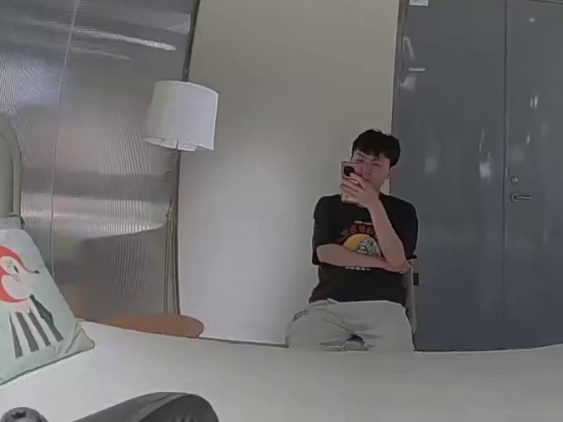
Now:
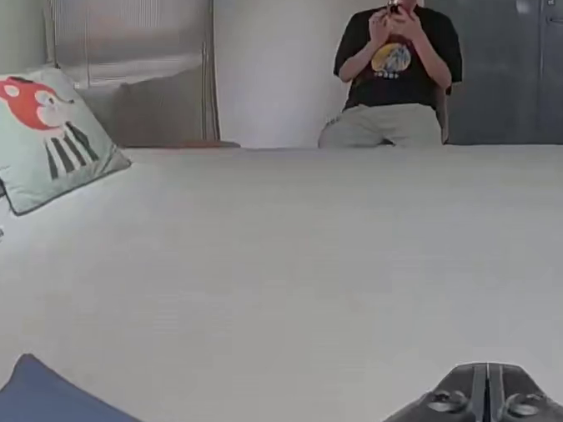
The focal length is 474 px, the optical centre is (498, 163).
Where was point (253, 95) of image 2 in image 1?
[215, 259]
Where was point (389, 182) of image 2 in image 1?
[364, 399]
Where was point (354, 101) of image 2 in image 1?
[323, 293]
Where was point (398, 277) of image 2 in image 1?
out of view
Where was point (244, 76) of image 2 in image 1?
[207, 239]
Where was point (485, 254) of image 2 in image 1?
out of view
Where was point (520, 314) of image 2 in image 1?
out of view
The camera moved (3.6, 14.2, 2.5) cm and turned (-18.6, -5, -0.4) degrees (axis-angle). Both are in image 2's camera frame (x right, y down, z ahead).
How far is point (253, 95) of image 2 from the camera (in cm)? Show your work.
Same point in image 1: (215, 259)
Lens distortion: too large to triangulate
Depth ≈ 270.8 cm
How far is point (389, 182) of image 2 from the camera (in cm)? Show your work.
Same point in image 1: (364, 399)
Lens distortion: too large to triangulate
Depth ≈ 101.7 cm
